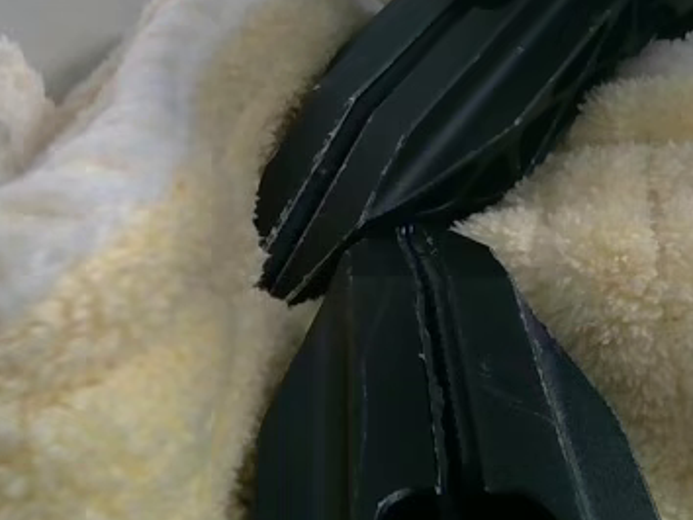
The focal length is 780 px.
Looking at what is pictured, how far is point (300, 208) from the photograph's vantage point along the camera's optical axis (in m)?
0.094

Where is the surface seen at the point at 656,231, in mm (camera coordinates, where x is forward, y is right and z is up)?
(89, 36, 3)

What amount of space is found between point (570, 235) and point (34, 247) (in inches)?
2.33

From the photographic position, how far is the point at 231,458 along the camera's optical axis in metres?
0.066

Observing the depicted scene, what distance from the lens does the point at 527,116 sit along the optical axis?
3.99 inches

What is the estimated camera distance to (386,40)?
0.108 m

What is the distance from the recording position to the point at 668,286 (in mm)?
83

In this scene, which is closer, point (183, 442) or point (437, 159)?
point (183, 442)

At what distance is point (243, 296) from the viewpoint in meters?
0.081

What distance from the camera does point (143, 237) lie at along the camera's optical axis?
0.067 m

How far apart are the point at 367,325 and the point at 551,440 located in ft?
0.060

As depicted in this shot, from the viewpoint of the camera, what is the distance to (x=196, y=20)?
95mm

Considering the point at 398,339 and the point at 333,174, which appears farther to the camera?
the point at 333,174

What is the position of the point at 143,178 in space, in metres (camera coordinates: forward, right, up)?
(0.073, -0.019, 0.008)

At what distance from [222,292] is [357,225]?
0.022 metres

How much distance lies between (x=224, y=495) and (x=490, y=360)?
2.5 cm

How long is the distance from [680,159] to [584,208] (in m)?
0.015

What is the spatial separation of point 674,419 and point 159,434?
0.155 feet

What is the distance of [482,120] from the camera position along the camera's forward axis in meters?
0.100

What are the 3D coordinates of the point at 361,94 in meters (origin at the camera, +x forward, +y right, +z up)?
(0.102, 0.002, 0.022)
